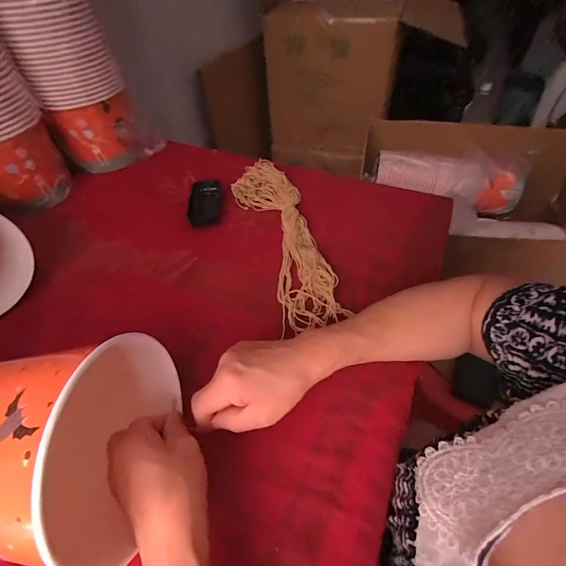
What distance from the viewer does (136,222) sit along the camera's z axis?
57.3 cm

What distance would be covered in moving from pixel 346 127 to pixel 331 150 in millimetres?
164

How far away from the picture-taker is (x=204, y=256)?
499 millimetres

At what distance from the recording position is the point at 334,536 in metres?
0.27

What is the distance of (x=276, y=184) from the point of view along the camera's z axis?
58.4cm

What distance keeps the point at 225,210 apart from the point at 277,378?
0.38m

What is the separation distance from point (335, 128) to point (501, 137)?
0.56m

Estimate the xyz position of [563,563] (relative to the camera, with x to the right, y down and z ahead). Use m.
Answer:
(0.137, 0.137, 0.156)

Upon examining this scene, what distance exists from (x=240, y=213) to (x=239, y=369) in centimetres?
35.4

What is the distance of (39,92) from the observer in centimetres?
53.4

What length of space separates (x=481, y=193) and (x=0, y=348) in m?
1.19

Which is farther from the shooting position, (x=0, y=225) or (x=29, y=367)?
(x=0, y=225)

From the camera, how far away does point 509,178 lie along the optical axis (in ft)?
3.22

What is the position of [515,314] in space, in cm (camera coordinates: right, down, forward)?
(20.4, 2.8, 27.9)

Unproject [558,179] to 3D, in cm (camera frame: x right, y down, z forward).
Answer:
(91.2, -34.2, 105.3)

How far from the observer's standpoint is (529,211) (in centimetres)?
114.9

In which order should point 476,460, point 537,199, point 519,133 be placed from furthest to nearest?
point 537,199
point 519,133
point 476,460

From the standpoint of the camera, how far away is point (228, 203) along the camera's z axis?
1.906ft

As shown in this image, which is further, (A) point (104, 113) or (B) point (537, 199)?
(B) point (537, 199)

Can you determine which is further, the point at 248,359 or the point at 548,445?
the point at 248,359

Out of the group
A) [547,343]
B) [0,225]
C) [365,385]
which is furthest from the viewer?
[0,225]

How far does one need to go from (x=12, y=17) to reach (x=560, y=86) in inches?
100.07

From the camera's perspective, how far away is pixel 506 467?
20.1cm
